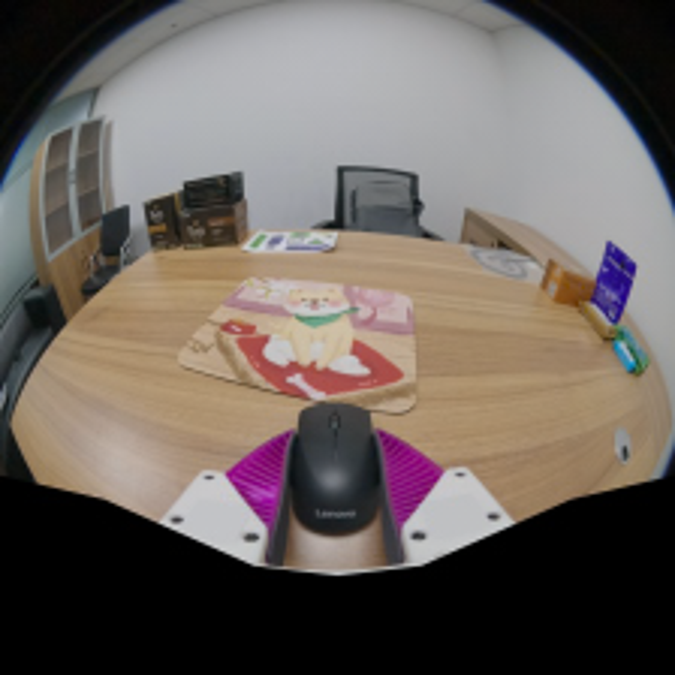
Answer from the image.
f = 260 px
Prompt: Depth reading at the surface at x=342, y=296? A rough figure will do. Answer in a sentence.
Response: From the lens, the surface at x=342, y=296 is about 14 inches away.

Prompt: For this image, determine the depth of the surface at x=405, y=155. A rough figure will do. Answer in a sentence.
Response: The surface at x=405, y=155 appears at a camera distance of 53 inches.

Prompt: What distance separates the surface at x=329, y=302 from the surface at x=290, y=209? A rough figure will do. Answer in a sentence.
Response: The distance separating the surface at x=329, y=302 and the surface at x=290, y=209 is roughly 61 inches.

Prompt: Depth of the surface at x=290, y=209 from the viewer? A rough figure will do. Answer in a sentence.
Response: The camera is separated from the surface at x=290, y=209 by 64 inches.

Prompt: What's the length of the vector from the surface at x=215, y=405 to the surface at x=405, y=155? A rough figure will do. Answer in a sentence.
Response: As the crow flies, the surface at x=215, y=405 to the surface at x=405, y=155 is 69 inches.

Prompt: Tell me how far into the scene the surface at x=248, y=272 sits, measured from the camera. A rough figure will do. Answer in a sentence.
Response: The distance between the lens and the surface at x=248, y=272 is 17 inches.

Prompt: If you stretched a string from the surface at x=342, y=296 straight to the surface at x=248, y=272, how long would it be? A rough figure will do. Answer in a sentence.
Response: Measured point to point, the surface at x=342, y=296 and the surface at x=248, y=272 are 7 inches apart.

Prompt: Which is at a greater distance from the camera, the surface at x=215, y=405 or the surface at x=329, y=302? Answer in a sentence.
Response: Between the surface at x=215, y=405 and the surface at x=329, y=302, the greater distance from the camera belongs to the surface at x=329, y=302.

